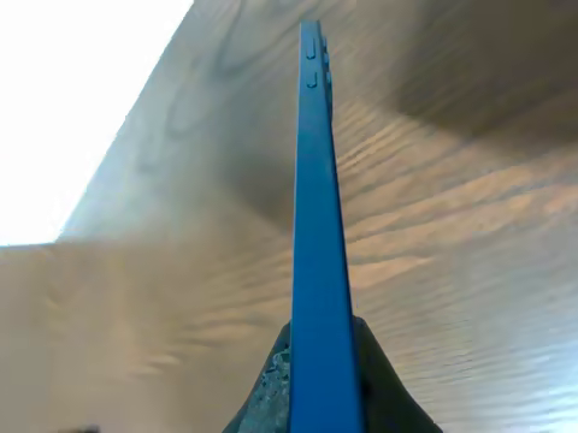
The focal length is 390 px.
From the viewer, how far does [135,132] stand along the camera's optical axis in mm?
555

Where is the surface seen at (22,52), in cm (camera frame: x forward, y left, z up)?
(43.1, 28.3, 17.5)

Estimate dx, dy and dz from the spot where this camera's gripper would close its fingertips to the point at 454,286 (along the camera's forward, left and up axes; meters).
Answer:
(0.122, -0.088, -0.006)

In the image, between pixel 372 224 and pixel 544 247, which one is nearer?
pixel 544 247

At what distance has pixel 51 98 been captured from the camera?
0.502 meters

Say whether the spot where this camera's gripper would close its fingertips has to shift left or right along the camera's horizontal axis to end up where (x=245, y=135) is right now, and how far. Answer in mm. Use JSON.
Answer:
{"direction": "left", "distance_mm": 46}

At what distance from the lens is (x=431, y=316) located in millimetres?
227

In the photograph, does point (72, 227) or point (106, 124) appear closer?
point (106, 124)

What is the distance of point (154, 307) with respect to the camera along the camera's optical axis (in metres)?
0.515

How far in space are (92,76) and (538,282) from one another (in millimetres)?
515

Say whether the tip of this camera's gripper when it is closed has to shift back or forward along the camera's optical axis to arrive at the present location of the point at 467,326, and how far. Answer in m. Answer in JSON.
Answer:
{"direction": "forward", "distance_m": 0.116}

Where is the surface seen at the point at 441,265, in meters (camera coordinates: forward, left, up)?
(0.222, -0.089, -0.028)

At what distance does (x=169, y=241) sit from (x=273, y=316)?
0.204 m

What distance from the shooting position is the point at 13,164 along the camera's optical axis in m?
0.607

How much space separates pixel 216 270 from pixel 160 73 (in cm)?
26.1

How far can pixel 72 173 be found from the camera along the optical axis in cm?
67.3

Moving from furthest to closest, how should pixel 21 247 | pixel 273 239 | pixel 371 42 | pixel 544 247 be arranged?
pixel 21 247, pixel 273 239, pixel 371 42, pixel 544 247

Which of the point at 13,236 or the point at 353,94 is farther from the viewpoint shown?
the point at 13,236

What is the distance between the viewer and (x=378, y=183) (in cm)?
25.4

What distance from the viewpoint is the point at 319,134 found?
0.102 meters

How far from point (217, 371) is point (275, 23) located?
13.24 inches

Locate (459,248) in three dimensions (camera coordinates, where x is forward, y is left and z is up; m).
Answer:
(0.214, -0.096, -0.018)

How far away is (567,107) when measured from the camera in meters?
0.174

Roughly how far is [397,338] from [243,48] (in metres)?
0.285

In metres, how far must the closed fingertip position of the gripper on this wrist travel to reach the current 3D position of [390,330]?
0.170

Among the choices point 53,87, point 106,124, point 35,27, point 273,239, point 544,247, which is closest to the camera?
point 544,247

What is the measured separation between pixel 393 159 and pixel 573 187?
101 millimetres
